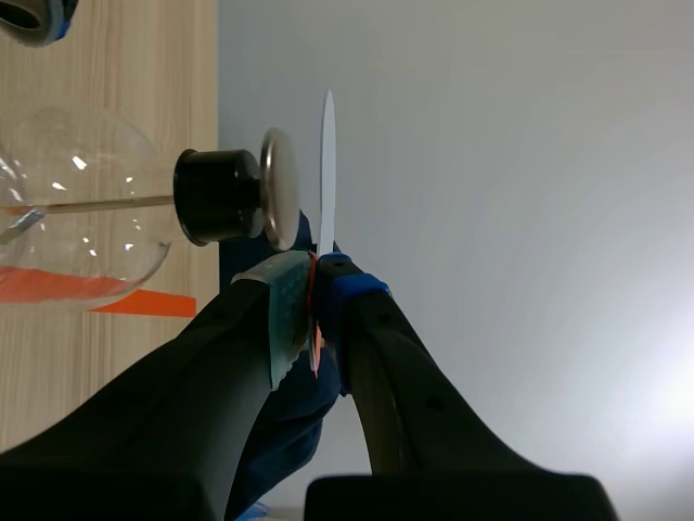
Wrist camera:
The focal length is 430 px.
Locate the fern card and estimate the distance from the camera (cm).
not in view

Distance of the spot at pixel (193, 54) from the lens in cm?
45.9

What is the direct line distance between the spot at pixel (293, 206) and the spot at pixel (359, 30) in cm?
78.5

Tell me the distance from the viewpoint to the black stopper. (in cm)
15.9

